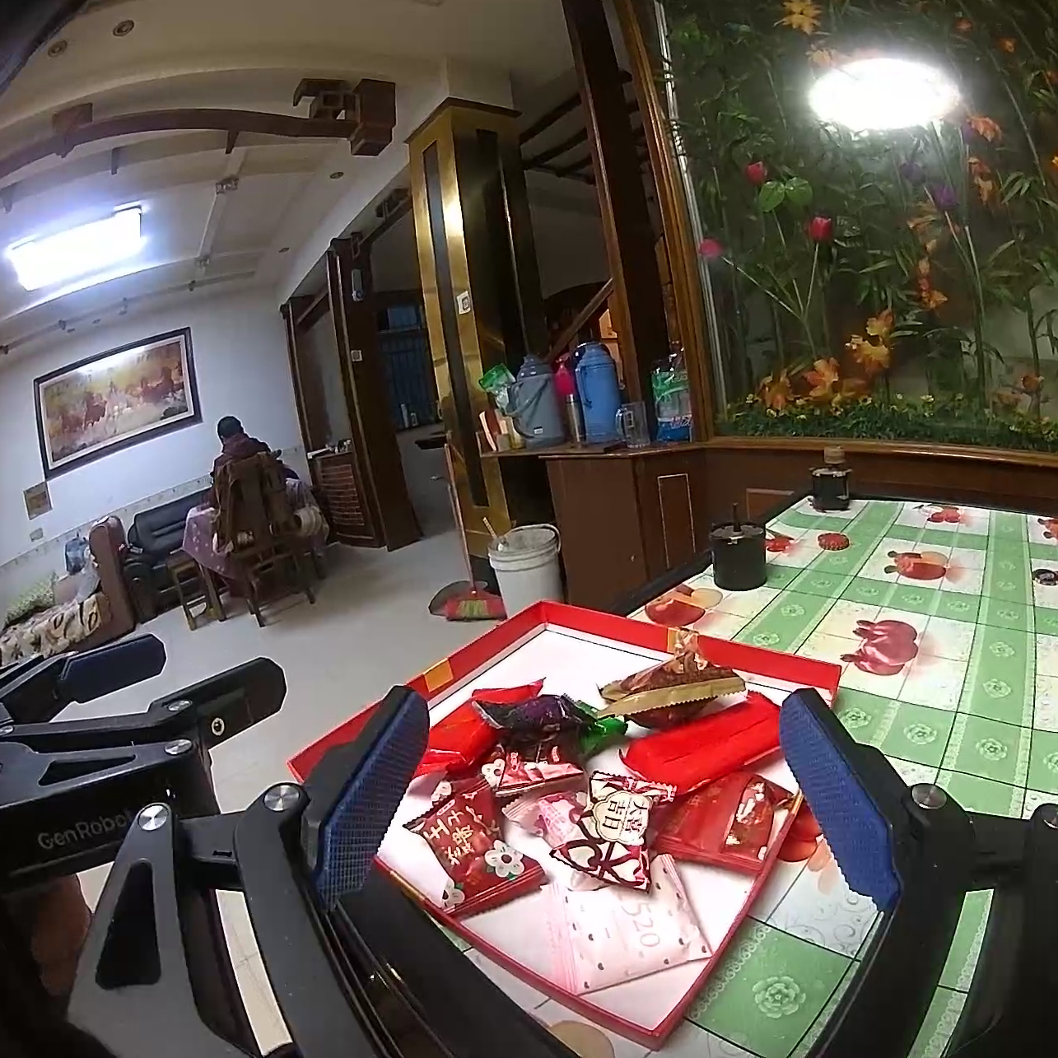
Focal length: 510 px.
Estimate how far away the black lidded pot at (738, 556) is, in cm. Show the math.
Physical size ≈ 5.7 cm
Edges: (710, 549), (765, 546)
Size in pixels = √((765 - 710)² + (549 - 546)²) = 55 px
Depth = focal length × physical size / size in pixels = 510 × 5.7 / 55 = 52.9 cm
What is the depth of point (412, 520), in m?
3.840
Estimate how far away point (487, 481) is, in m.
2.296
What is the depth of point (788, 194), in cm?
115.3
